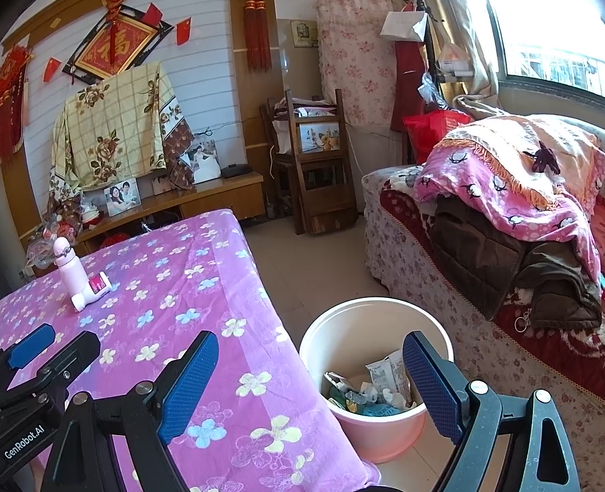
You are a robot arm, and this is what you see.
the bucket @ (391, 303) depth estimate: 18.7 inches
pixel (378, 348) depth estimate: 20.6 inches
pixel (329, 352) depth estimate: 19.7 inches
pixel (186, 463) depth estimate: 6.5 inches
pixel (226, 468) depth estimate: 6.5 inches
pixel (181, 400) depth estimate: 2.7 inches
